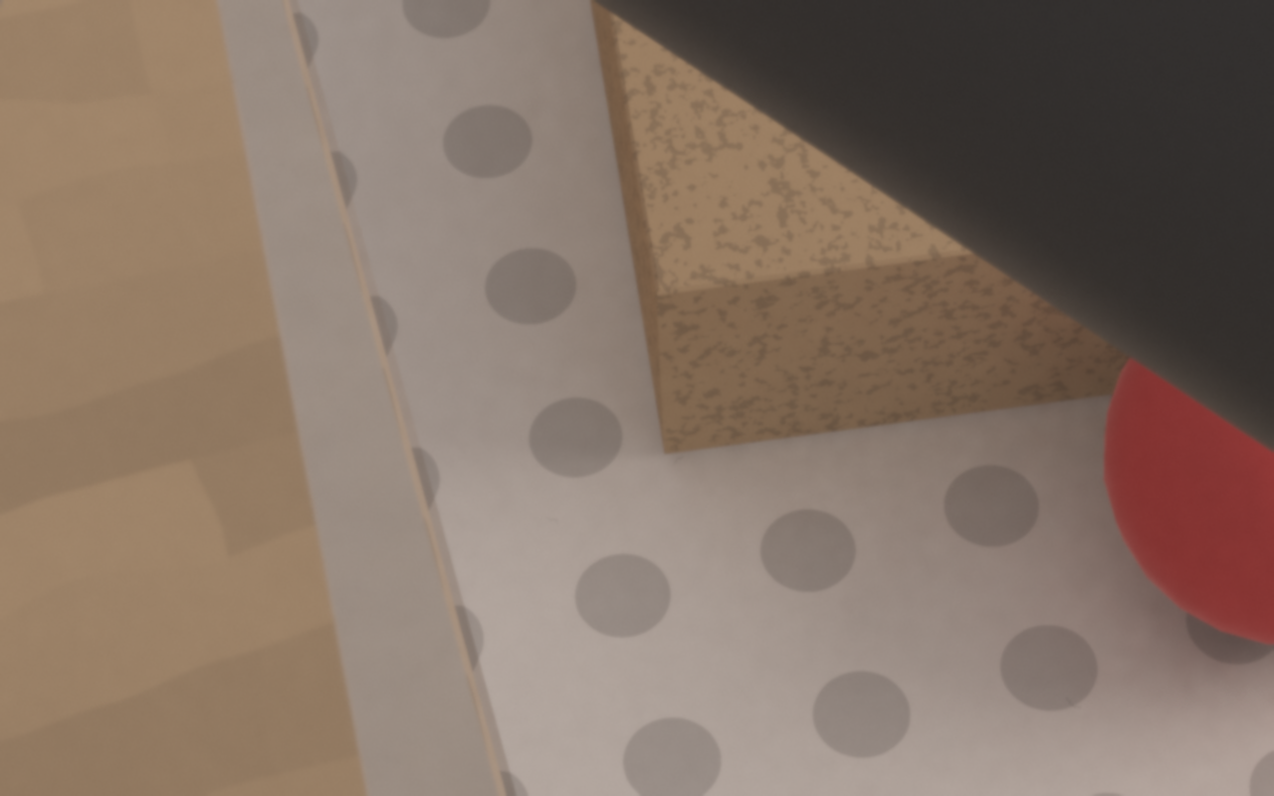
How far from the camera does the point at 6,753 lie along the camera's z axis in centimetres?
189.2

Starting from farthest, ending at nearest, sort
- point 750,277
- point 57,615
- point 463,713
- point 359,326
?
point 57,615
point 463,713
point 359,326
point 750,277

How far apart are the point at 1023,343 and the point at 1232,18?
2.022 feet

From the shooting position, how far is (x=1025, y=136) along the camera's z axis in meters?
0.347

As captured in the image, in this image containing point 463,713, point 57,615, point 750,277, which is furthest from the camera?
point 57,615

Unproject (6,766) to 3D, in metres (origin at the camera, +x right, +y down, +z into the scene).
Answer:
(-0.278, 0.163, 1.889)

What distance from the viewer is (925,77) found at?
1.165ft

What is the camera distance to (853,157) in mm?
378

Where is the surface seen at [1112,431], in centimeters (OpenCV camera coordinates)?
(10.1, 0.7, 90.7)

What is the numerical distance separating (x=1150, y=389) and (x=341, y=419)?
1.798ft

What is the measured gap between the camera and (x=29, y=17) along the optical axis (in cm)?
210.7

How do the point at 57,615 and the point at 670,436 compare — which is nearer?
the point at 670,436

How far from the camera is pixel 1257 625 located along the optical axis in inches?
35.26

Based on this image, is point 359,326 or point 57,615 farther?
point 57,615

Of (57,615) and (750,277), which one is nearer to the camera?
(750,277)

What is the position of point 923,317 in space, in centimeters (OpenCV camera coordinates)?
(6.2, -1.7, 92.8)

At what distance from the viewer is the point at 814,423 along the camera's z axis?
959mm

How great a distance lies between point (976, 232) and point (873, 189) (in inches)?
21.76

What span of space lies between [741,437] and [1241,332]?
0.626m

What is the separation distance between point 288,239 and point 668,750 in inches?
16.63

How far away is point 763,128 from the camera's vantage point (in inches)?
36.48

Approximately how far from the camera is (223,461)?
1969mm
